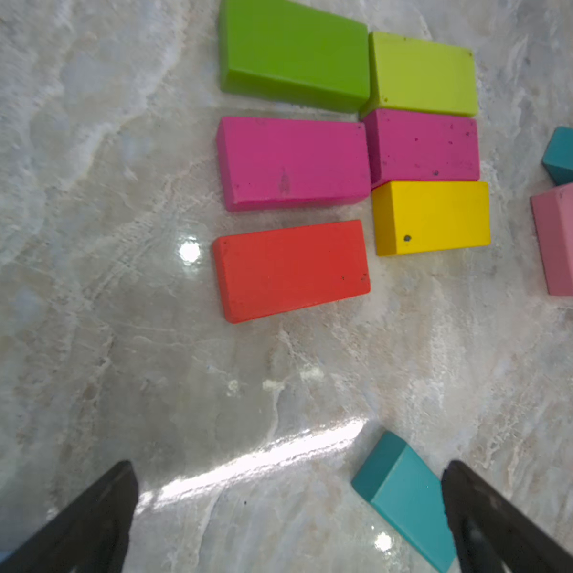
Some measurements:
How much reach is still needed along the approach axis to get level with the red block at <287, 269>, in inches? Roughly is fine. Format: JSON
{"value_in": 2}
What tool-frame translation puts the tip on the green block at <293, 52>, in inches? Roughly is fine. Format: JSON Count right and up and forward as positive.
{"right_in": 0, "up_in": 4, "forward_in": 3}
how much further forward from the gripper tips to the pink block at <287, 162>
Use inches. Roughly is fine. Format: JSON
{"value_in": 3}
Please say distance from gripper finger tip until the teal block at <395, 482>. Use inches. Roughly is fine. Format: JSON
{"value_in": 3}
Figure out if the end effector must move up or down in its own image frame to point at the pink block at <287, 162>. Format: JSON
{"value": "up"}
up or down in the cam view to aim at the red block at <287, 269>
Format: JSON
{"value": "up"}
